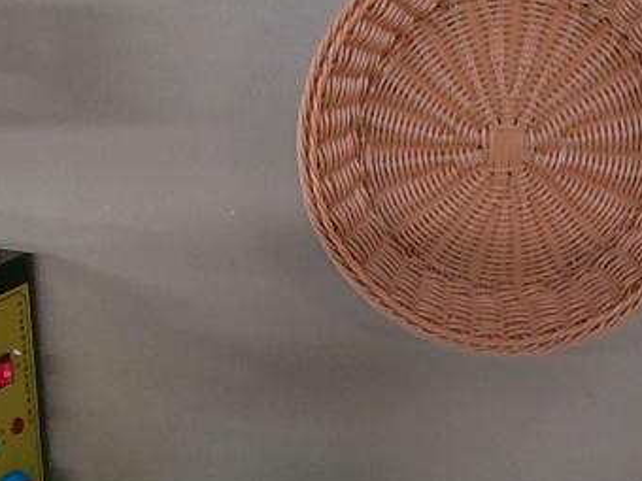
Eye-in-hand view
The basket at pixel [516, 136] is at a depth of 52.9 cm.
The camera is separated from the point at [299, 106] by 57.2 cm.
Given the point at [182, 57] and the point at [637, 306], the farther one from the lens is the point at [182, 57].
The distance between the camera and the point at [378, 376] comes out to 60.8 cm.
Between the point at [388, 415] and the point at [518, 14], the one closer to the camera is the point at [518, 14].
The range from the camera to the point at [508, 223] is 54.4 cm.
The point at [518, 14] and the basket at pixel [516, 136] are 8.4 cm apart.
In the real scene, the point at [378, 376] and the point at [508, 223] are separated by 17.0 cm, point to point.
